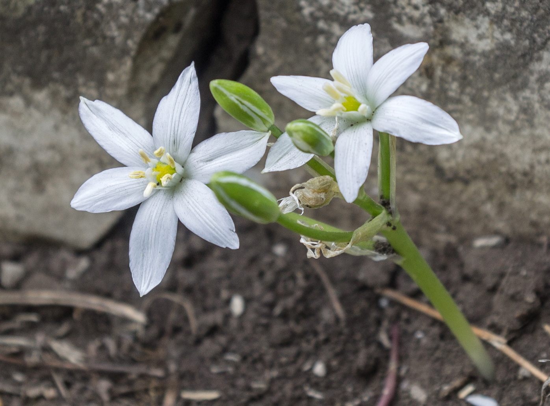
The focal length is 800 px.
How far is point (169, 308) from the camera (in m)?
0.182
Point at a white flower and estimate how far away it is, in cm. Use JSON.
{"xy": [165, 176], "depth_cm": 12.6}
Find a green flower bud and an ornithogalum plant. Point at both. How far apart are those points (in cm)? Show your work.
Green flower bud: at (244, 197), depth ≈ 11.3 cm
Ornithogalum plant: at (298, 146), depth ≈ 11.7 cm
Gap across the image ≈ 1.1 cm
Depth gap = 11.7 - 11.3 = 0.4 cm
Straight-line distance = √(gap across the image² + depth gap²) = √(1.1² + 0.4²) = 1.2 cm
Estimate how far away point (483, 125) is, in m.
0.157
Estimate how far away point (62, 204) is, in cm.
19.0
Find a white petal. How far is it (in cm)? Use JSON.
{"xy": [153, 241], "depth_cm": 12.5}
